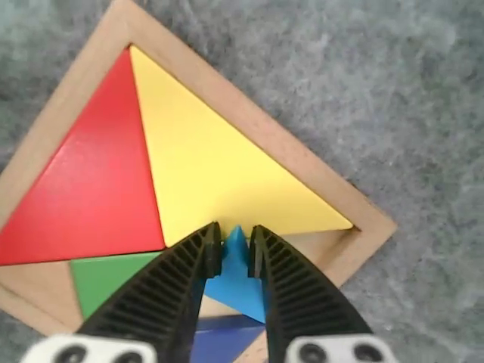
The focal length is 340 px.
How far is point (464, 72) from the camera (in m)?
0.12
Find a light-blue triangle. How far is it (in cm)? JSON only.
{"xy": [239, 291], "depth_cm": 13.5}
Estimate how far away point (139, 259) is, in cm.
13.3
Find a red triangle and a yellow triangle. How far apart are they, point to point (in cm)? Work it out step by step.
Red triangle: at (89, 206), depth ≈ 12.6 cm
Yellow triangle: at (212, 175), depth ≈ 12.5 cm
Offset across the image ≈ 4.7 cm
Depth offset = 12.6 − 12.5 = 0.1 cm
Distance = √(offset across the image² + depth offset²) = √(4.7² + 0.1²) = 4.7 cm
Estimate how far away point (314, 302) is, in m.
0.09
